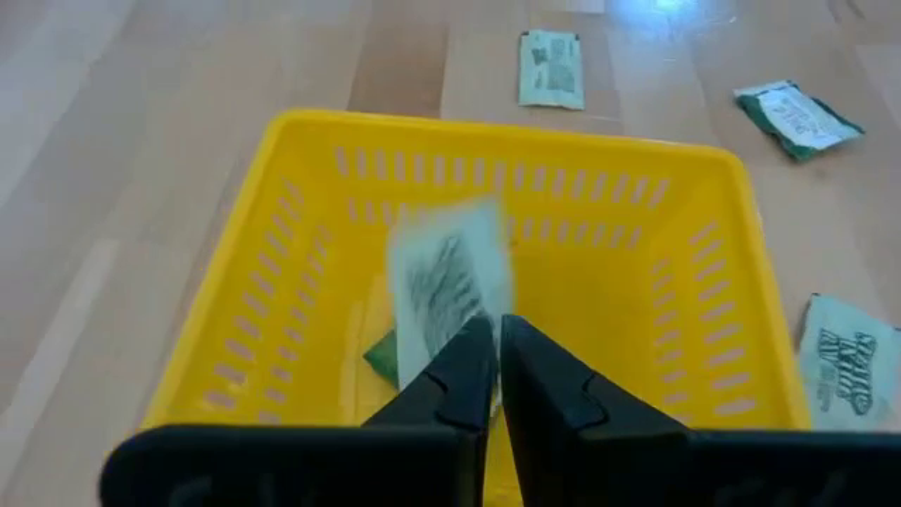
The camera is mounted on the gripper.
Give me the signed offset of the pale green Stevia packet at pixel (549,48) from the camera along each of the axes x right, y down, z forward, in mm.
54, -119, 258

